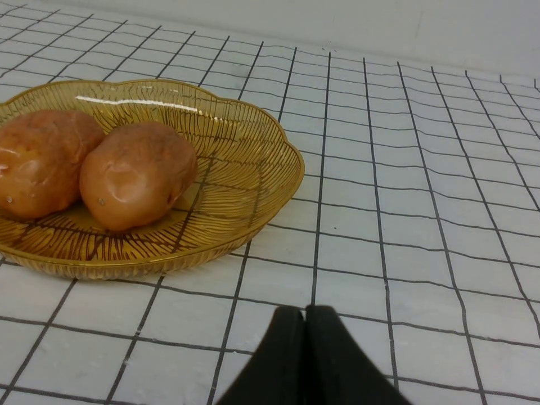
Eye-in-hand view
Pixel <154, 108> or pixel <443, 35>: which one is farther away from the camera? pixel <443, 35>
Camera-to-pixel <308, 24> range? 74.0 centimeters
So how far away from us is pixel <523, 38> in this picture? 70.0 centimeters
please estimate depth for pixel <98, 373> 26.8 centimeters
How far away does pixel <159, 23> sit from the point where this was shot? 75.0 centimeters
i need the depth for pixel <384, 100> 60.5 centimeters
